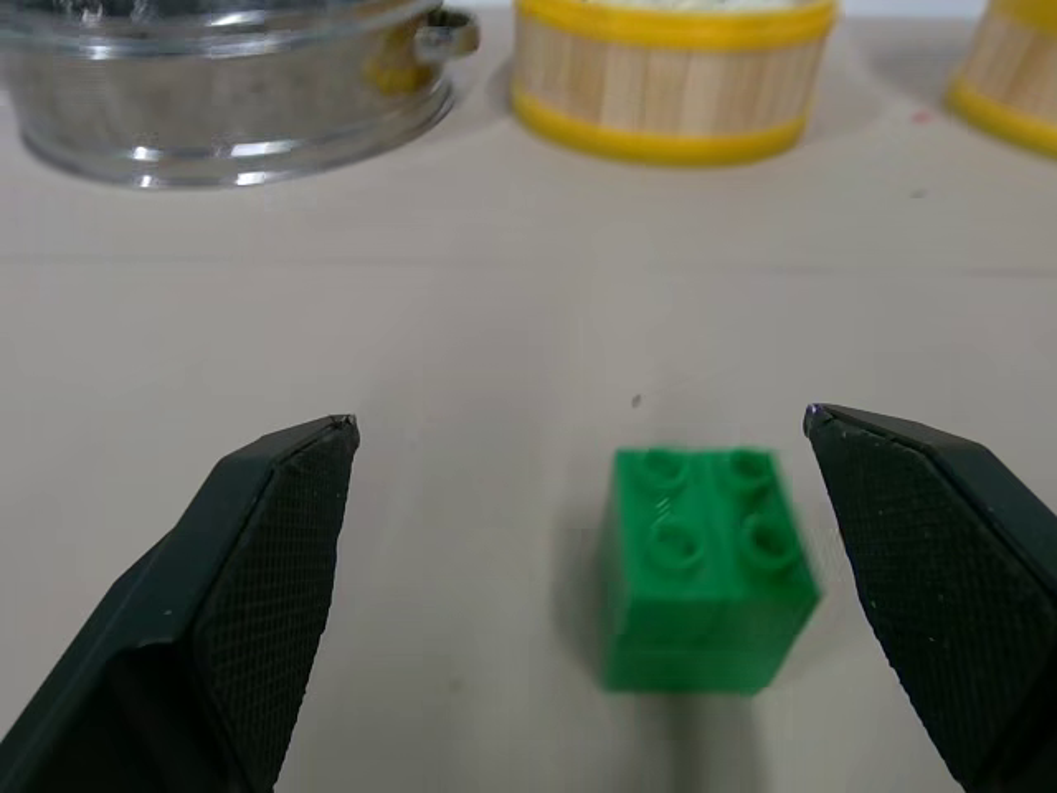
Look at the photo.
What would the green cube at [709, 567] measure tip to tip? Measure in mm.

Roughly 48 millimetres.

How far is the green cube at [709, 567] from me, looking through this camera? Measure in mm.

Roughly 105 millimetres.

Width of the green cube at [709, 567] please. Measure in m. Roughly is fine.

Roughly 0.03 metres.

